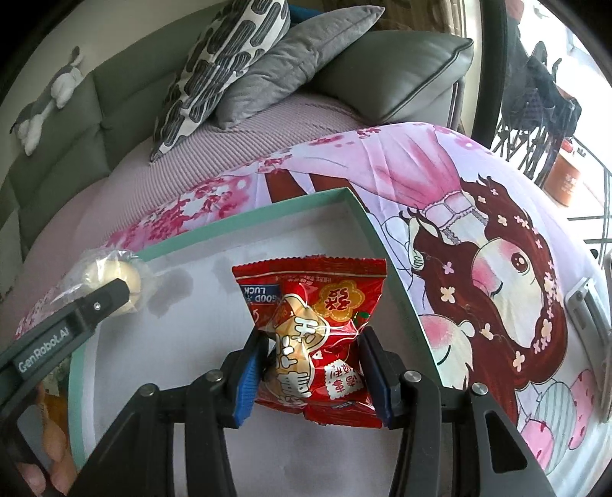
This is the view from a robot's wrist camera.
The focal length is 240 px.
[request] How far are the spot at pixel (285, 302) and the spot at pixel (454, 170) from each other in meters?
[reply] 0.245 metres
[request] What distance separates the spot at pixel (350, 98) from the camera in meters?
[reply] 0.338 metres
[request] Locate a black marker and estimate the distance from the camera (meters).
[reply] not in the image
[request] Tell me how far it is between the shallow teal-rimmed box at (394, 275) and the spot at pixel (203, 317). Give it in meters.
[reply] 0.139 metres
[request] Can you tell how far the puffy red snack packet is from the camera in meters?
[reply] 0.100 metres
